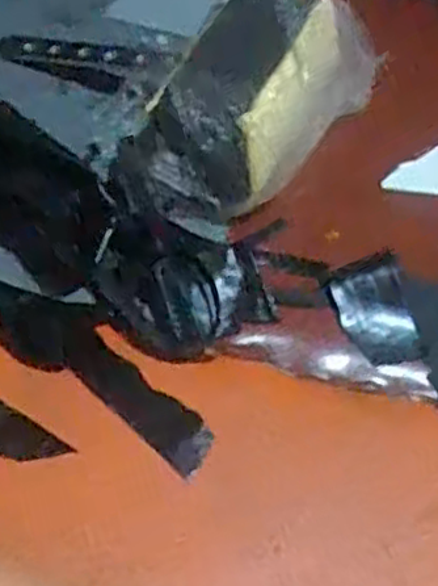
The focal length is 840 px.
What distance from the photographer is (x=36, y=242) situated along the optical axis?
2.135 feet

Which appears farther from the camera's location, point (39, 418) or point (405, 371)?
point (405, 371)

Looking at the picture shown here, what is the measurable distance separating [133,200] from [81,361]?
0.15 metres

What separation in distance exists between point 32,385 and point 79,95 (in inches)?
12.37

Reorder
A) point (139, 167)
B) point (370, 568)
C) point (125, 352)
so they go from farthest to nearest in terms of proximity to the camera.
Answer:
1. point (139, 167)
2. point (125, 352)
3. point (370, 568)

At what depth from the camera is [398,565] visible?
0.55m

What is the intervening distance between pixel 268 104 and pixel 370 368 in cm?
21.2

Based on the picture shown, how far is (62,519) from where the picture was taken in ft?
1.80

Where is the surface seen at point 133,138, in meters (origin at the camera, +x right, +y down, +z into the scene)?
(-0.076, -0.136, 0.727)

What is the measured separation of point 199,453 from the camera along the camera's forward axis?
22.99 inches

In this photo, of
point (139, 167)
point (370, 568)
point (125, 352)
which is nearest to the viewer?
point (370, 568)

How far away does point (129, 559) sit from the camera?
532mm

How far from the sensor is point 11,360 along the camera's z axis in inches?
23.80

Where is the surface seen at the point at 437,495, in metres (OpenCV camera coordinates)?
(0.143, 0.133, 0.581)

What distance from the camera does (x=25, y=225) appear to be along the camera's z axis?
0.66 m

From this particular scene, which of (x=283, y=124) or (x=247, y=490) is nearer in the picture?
(x=247, y=490)

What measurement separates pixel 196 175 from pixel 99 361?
172 mm

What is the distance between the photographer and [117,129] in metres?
0.74

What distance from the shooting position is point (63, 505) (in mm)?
553

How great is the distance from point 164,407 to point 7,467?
11.6 cm

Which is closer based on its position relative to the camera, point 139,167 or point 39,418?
point 39,418

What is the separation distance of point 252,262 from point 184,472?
182mm

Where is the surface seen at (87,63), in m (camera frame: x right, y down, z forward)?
(-0.126, -0.219, 0.780)
